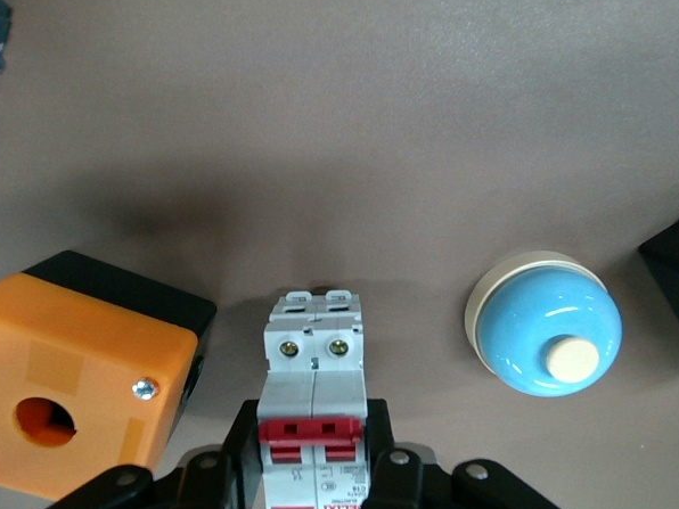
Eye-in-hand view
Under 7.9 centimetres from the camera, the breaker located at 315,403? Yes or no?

no

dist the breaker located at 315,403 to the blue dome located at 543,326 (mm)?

95 millimetres

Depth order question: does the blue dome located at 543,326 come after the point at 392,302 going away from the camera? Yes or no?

no

